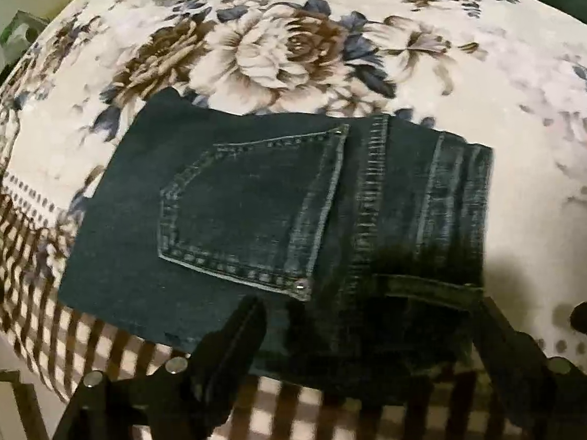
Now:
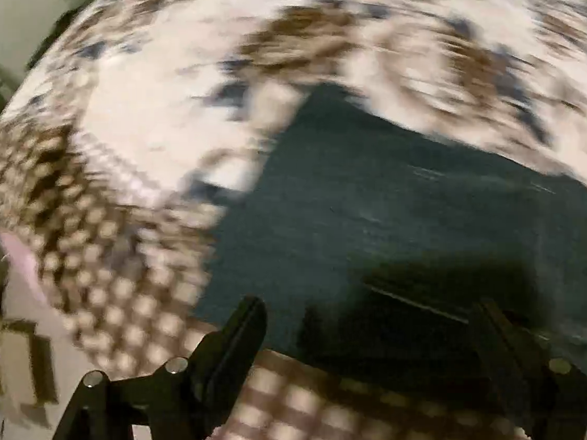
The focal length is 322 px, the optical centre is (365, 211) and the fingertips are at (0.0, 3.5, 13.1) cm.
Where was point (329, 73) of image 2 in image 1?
[178, 81]
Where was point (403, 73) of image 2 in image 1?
[241, 63]
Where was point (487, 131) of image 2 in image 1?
[322, 96]
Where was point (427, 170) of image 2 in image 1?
[229, 144]
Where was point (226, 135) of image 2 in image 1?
[101, 154]
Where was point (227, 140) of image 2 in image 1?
[102, 158]
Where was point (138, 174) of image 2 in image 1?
[44, 202]
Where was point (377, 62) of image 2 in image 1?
[225, 61]
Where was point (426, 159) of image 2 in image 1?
[230, 134]
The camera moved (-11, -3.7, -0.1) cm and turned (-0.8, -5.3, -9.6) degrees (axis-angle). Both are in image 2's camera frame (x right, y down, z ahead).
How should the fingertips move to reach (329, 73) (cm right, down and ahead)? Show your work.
Same point in image 1: (178, 81)
Lens distortion: too large to triangulate
Depth by eye: about 29.8 cm
Right of the camera: about -3.6 cm
Down from the camera: about -13.7 cm
Offset = (right, down, depth) - fingertips = (-3.6, -13.7, 29.8) - (0.0, 3.5, 13.1) = (-3.6, -17.2, 16.7) cm
Would closing now pinch that exact spot? no
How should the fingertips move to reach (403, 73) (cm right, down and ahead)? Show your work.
Same point in image 1: (241, 63)
Lens distortion: too large to triangulate
Depth by eye: about 30.0 cm
Right of the camera: about 3.8 cm
Down from the camera: about -13.9 cm
Offset = (right, down, depth) - fingertips = (3.8, -13.9, 30.0) - (0.0, 3.5, 13.1) = (3.8, -17.4, 16.9) cm
Would closing now pinch that exact spot? no
